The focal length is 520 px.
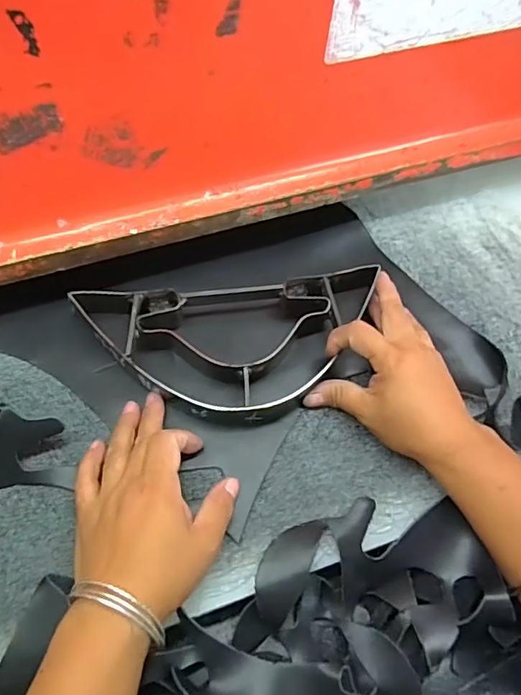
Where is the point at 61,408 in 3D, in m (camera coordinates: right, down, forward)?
(-0.160, 0.049, 0.418)

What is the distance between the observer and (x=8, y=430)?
1.224ft

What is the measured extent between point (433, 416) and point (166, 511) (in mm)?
196

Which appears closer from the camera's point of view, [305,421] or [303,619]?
[303,619]

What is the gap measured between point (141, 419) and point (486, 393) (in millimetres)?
286

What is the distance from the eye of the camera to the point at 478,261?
1.719ft

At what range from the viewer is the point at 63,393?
0.42 m

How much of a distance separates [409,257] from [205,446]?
0.27m

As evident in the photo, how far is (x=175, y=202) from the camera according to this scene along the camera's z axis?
437 millimetres

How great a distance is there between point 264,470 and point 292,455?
2.6 cm

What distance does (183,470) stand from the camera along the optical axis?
15.83 inches

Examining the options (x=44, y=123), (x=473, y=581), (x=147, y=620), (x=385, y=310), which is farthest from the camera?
(x=385, y=310)

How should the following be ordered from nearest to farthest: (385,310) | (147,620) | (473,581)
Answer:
(147,620)
(473,581)
(385,310)

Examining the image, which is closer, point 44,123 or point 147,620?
point 147,620

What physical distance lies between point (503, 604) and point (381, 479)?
0.369 ft

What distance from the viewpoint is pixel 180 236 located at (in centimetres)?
43.9

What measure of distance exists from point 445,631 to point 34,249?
1.330ft

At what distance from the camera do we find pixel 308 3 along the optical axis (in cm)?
33.7

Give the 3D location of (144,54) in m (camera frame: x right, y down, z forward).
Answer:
(-0.072, -0.182, 0.322)

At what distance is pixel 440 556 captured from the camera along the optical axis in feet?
1.28

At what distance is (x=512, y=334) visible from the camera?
485 mm

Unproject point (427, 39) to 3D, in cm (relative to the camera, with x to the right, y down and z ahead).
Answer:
(12.5, -23.0, 39.5)

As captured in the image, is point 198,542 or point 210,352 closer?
point 198,542
